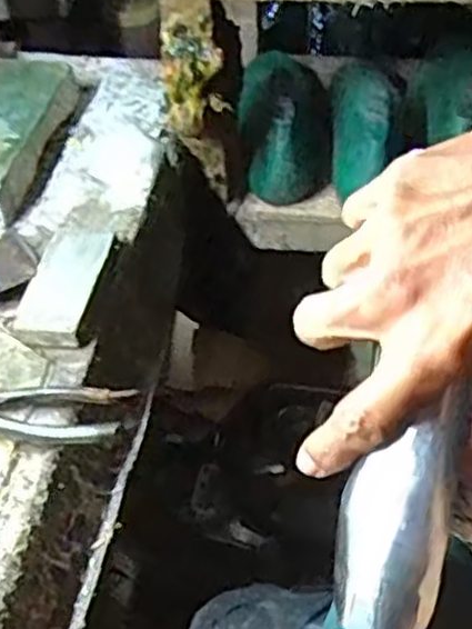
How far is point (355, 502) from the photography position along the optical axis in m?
0.341

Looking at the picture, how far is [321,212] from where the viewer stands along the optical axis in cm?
78.4

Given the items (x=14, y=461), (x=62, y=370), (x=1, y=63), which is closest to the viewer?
(x=14, y=461)

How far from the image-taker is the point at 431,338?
0.937 ft

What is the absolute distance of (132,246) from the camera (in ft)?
2.100

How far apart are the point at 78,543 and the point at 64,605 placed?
40 millimetres

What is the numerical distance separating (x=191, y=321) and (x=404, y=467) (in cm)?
56.0

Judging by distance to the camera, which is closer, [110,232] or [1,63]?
[110,232]

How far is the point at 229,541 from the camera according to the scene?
83.2cm

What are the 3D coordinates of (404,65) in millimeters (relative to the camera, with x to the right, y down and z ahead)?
(201, -296, 979)

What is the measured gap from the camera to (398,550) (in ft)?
1.054

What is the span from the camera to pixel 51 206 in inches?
26.48

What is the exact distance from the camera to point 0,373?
1.790ft

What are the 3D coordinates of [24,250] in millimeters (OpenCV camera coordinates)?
(-164, -49, 623)

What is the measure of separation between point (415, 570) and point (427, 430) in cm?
5.7

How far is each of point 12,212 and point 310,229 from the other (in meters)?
0.291

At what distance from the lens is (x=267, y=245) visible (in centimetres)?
81.1

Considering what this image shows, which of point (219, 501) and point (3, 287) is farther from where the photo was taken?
point (219, 501)

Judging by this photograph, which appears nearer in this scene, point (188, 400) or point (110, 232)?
point (110, 232)

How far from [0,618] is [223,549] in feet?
1.365

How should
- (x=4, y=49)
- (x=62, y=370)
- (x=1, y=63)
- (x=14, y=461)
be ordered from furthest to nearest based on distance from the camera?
(x=4, y=49) → (x=1, y=63) → (x=62, y=370) → (x=14, y=461)

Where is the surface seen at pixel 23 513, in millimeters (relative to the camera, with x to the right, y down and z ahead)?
(-129, 121, 478)

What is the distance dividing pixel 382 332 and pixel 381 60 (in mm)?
771
